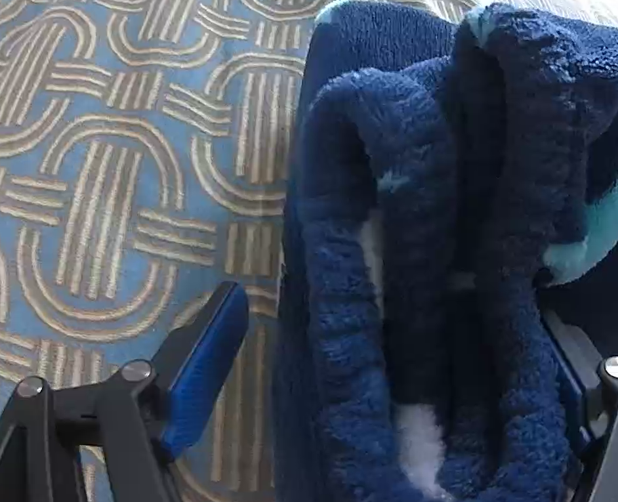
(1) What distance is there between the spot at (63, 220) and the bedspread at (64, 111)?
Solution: 0.047 metres
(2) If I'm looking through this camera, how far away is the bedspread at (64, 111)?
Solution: 0.136 metres
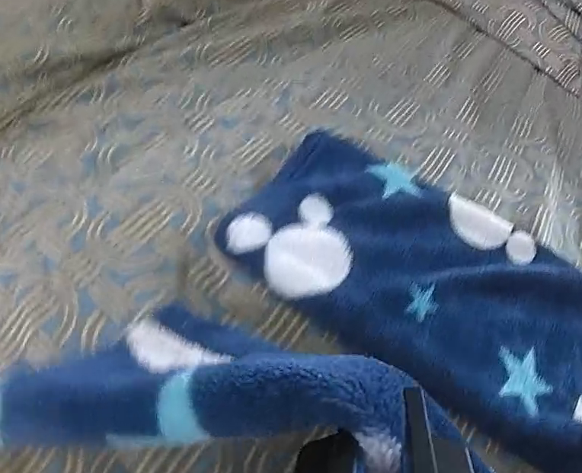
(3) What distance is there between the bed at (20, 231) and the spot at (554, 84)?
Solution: 0.737 metres
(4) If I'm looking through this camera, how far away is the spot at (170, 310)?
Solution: 0.268 metres
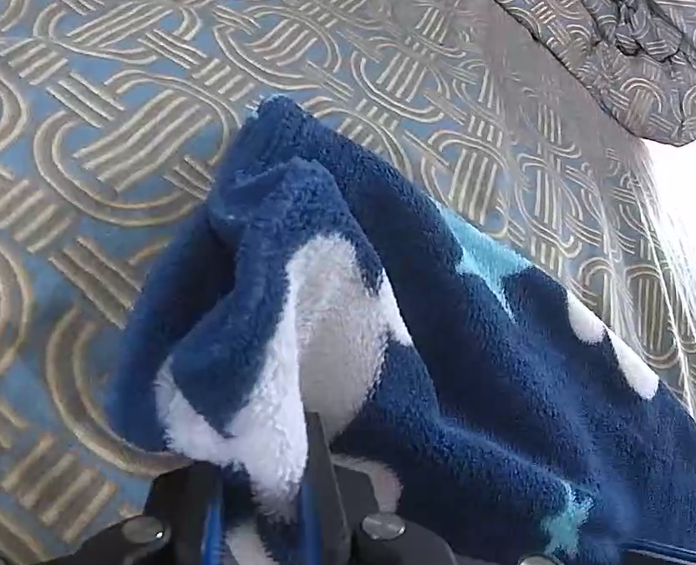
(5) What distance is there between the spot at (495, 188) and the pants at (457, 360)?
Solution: 0.143 metres
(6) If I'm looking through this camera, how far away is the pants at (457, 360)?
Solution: 0.175 metres
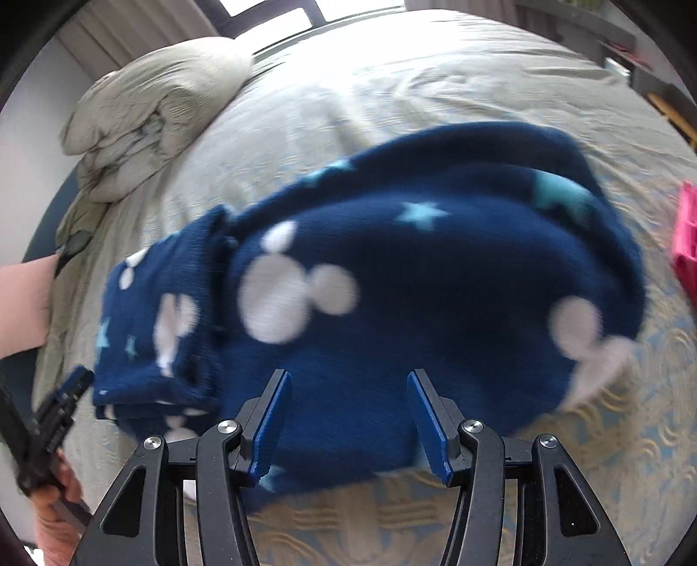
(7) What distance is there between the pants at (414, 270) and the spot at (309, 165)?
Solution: 0.188 metres
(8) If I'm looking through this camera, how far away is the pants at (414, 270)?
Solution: 0.134 metres
